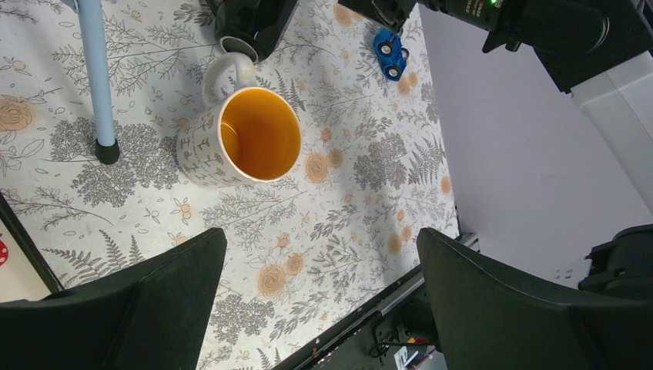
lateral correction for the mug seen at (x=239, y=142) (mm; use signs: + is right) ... -105
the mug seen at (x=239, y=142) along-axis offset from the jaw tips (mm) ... 218
